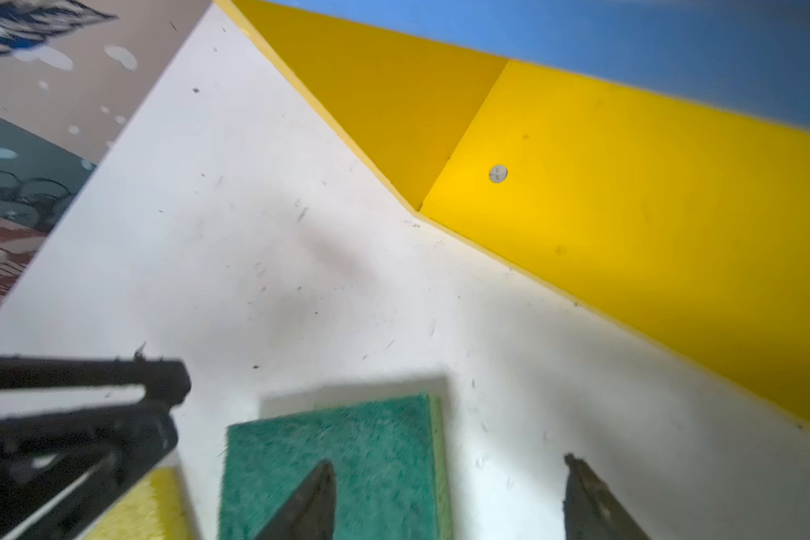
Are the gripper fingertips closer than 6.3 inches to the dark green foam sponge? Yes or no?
yes
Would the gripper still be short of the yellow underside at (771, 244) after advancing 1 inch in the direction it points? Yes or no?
yes
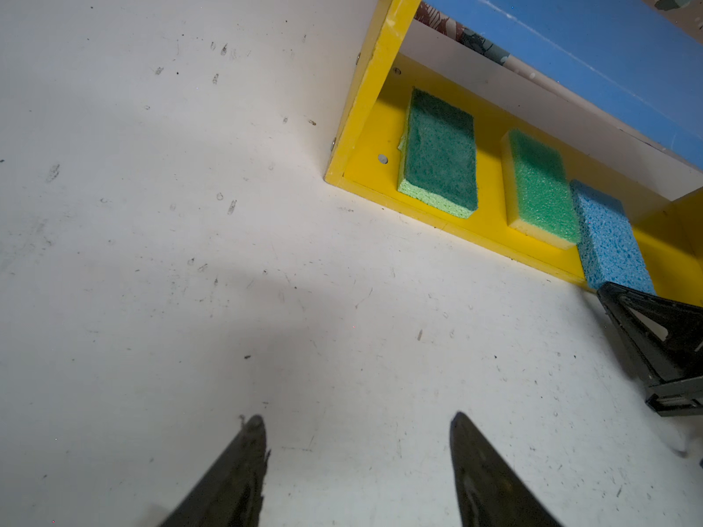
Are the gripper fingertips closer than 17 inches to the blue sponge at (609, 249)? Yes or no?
yes
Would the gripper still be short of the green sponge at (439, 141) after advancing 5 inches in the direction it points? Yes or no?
yes
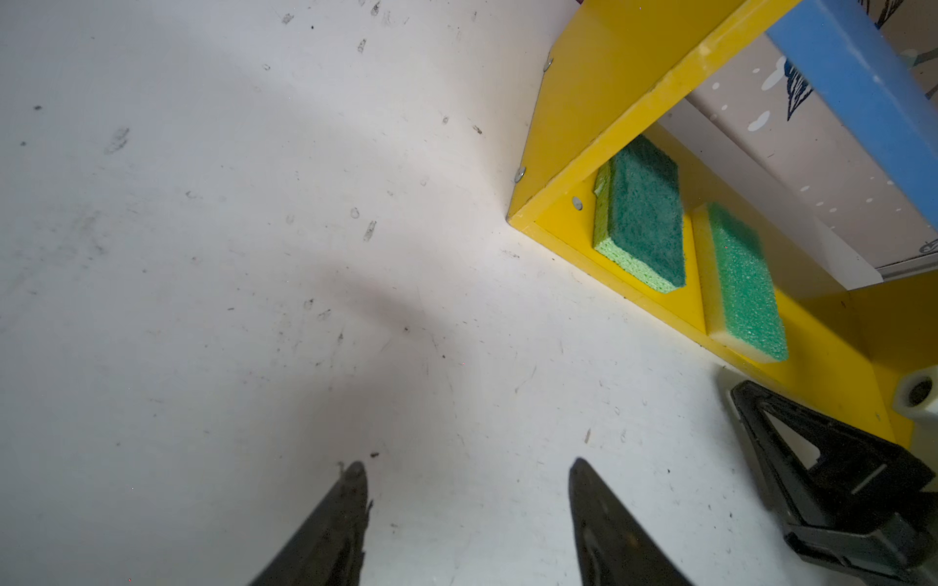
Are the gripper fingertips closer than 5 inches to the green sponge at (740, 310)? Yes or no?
no
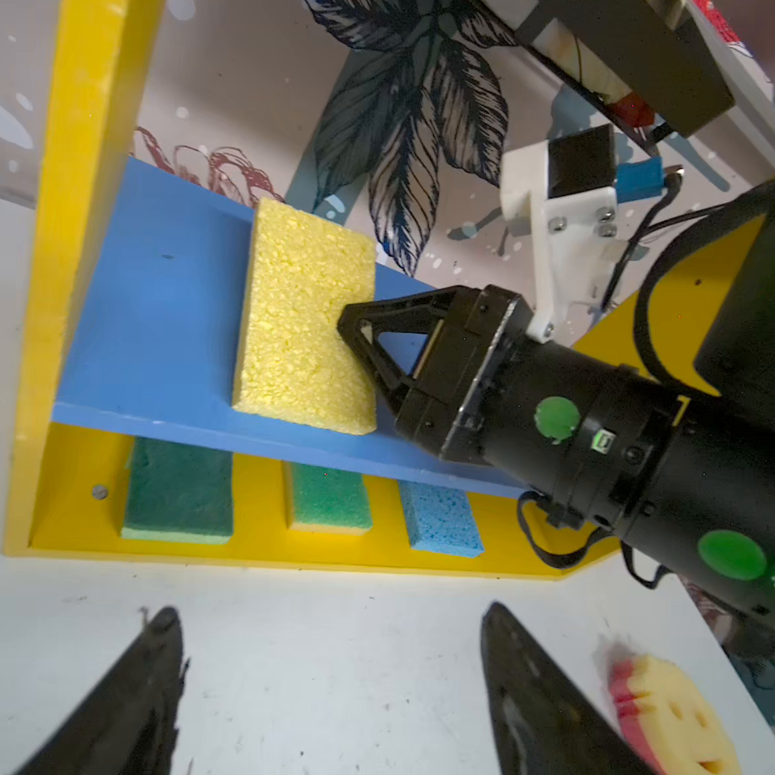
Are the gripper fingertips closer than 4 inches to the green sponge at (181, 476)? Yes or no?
no
